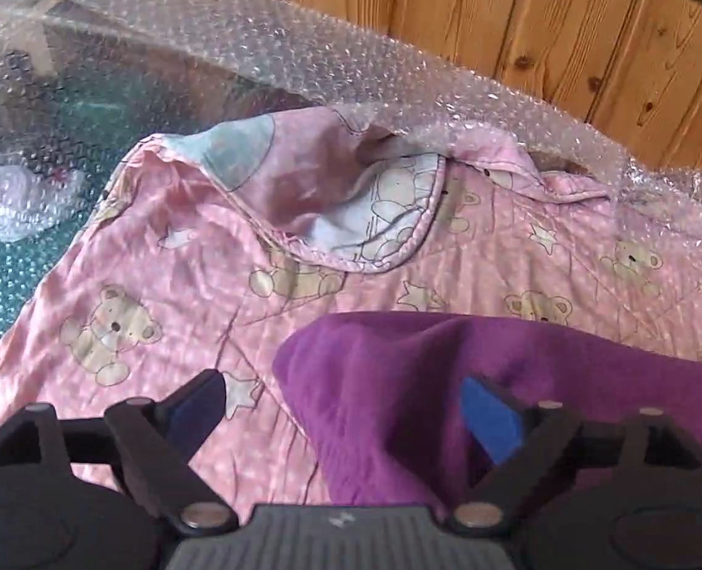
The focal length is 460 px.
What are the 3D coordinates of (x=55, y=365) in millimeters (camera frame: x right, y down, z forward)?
(-172, 48, 226)

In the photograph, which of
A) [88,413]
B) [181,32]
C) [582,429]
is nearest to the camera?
[582,429]

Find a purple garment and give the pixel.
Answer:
(560,392)

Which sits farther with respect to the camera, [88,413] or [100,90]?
[100,90]

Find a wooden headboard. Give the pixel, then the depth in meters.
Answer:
(557, 21), 0.277 meters

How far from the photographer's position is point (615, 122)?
329mm

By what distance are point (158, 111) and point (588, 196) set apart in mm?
358

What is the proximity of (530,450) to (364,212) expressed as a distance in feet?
0.805

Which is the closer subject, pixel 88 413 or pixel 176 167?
pixel 88 413

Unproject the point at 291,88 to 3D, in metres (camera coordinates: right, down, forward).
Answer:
(-0.036, -0.121, 0.263)

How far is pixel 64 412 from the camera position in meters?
0.212

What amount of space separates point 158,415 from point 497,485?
77mm

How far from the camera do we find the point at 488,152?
0.343 m

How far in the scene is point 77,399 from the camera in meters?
0.217

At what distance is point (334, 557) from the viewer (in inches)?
2.05

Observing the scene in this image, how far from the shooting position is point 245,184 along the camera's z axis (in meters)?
0.260

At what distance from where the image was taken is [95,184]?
0.316 metres

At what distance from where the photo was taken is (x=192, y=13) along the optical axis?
0.251 metres

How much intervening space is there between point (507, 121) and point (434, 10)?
10.4cm

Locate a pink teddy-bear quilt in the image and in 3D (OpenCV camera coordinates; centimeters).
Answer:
(144, 299), at (-12.7, 0.9, 26.2)
